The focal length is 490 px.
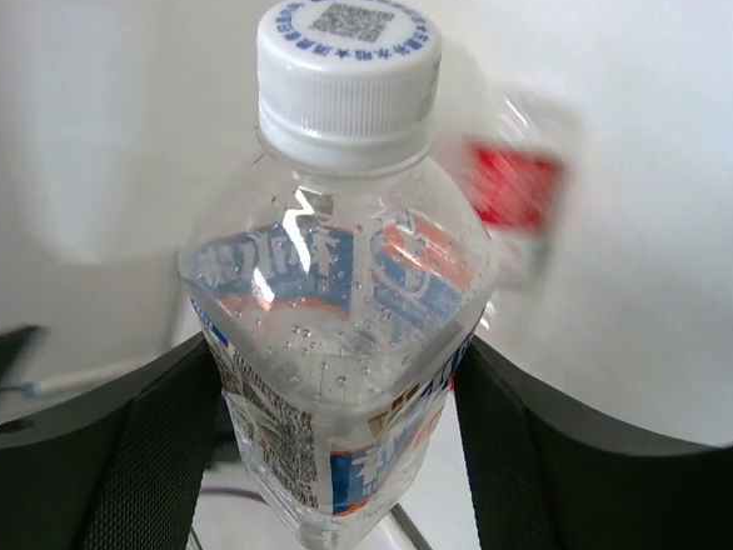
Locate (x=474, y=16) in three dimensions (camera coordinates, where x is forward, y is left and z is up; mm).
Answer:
(400, -89, 211)

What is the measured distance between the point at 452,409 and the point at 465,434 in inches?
13.48

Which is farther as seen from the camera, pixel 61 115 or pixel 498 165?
pixel 61 115

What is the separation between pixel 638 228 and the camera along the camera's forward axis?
0.325 metres

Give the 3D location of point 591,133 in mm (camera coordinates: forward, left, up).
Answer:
(342, -157, 99)

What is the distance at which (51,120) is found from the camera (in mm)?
556

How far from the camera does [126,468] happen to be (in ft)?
0.265

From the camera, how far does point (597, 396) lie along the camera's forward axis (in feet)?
1.156

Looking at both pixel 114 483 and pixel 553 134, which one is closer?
pixel 114 483

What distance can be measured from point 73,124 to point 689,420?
0.670 metres

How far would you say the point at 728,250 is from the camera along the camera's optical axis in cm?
29.0

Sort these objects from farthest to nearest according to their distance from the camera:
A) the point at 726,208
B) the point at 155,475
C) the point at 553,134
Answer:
the point at 553,134 → the point at 726,208 → the point at 155,475

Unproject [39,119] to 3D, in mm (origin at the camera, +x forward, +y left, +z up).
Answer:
(547, 371, 176)

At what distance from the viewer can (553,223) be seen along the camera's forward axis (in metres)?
0.364

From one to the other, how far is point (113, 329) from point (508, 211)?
72.3 cm

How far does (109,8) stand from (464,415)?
583 mm

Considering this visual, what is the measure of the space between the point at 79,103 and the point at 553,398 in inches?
25.11

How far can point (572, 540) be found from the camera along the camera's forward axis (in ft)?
0.212

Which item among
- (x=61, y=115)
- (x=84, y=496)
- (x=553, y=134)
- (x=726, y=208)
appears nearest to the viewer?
(x=84, y=496)

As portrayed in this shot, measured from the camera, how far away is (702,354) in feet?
0.995

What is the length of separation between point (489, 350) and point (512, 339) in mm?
295

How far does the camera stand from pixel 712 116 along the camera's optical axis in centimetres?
29.1

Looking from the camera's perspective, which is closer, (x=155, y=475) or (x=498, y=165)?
(x=155, y=475)
